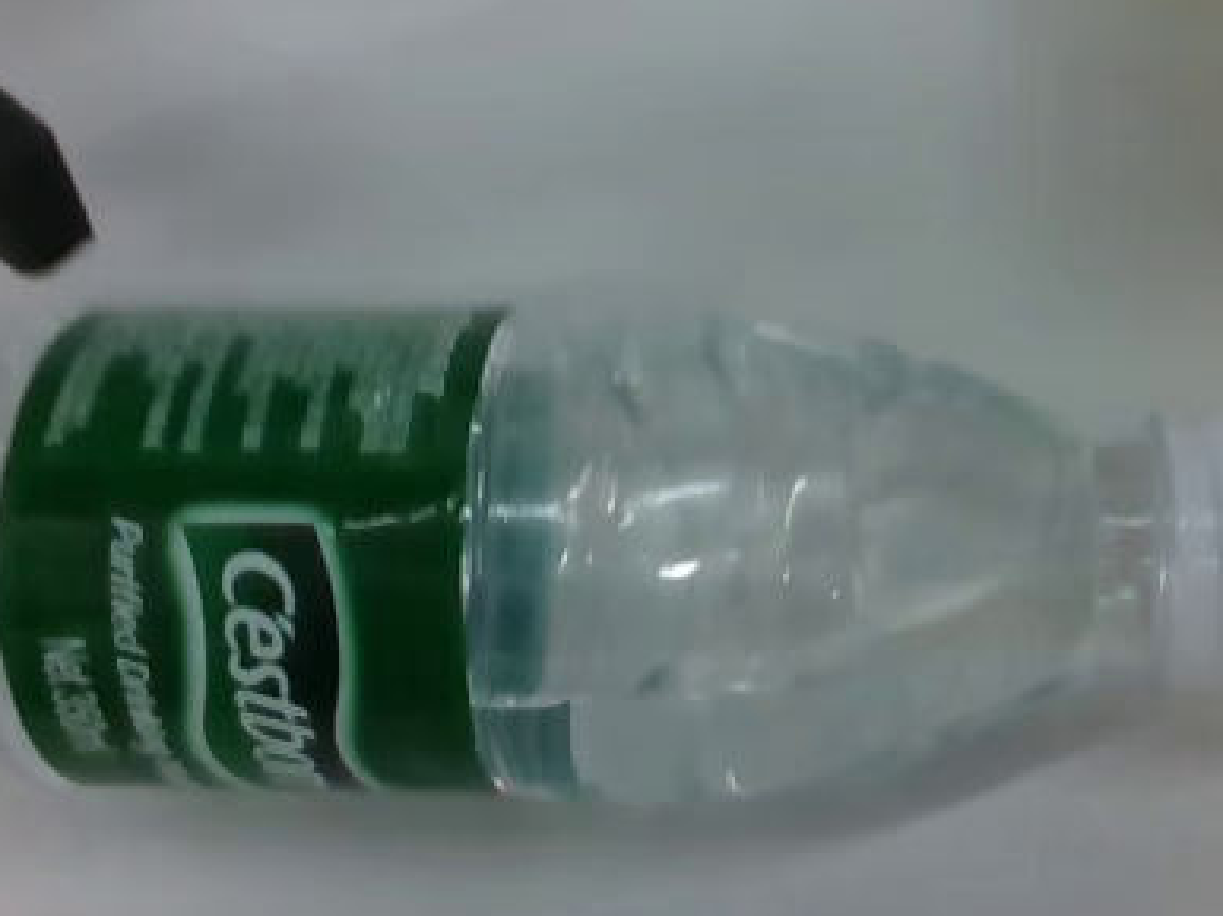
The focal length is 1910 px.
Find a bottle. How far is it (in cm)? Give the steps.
Position in the image: (543, 553)
Endpoints: (551, 797), (569, 306)
Size in the image = sqrt((569 - 551)^2 + (797 - 306)^2) = 491 px
True size: about 5.9 cm
Depth = focal length * true size / size in the image = 1910 * 5.9 / 491 = 23.0 cm
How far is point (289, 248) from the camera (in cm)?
30.9
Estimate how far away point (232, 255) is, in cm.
30.9
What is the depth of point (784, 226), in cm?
29.9
